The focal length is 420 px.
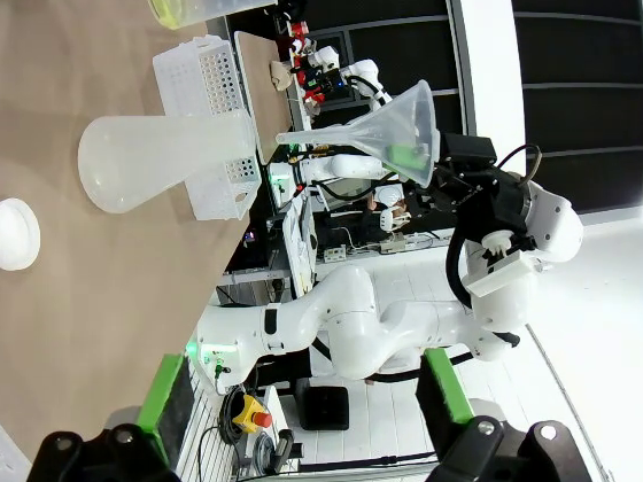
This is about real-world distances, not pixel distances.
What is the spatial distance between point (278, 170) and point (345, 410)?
6.393ft

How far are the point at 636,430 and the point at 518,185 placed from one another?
2.994 meters

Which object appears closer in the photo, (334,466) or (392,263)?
(334,466)

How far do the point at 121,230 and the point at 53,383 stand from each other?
0.638 ft

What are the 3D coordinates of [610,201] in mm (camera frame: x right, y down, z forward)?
(3845, -536, 4595)

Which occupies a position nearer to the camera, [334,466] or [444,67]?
[334,466]

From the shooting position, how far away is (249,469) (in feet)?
3.101

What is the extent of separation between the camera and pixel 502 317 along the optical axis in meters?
0.550

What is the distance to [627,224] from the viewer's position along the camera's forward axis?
4475mm

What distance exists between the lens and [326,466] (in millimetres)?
1451

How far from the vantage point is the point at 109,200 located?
0.369 metres

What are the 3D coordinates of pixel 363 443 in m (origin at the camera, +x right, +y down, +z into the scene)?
(0.317, 1.482, 2.797)

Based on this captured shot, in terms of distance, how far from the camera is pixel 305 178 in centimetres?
205.9

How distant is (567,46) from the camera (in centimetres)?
382.2

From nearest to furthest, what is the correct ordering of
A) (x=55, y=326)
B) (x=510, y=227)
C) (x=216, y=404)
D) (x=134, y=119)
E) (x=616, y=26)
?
1. (x=55, y=326)
2. (x=134, y=119)
3. (x=510, y=227)
4. (x=216, y=404)
5. (x=616, y=26)

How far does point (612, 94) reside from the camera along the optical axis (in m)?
4.030

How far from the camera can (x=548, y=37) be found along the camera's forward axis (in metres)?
3.797

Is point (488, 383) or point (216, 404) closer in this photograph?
point (216, 404)

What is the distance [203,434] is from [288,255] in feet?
4.184

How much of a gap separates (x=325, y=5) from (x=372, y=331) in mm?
4052

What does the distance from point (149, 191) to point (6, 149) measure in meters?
0.148

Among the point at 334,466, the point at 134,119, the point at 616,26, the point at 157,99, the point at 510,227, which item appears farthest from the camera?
the point at 616,26

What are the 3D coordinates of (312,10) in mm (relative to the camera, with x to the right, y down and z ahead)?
(-73, -2411, 3908)
